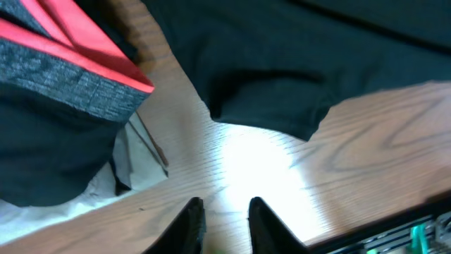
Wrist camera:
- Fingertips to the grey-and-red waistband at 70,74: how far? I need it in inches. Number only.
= 7
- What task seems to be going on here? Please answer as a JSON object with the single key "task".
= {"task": "handling clothes, perhaps sorting, folding or picking them up"}
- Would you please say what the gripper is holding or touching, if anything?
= nothing, as far as can be seen
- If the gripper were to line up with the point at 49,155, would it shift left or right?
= left
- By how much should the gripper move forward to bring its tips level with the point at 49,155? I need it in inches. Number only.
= 4
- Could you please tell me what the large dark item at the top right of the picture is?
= a piece of dark fabric, probably clothing
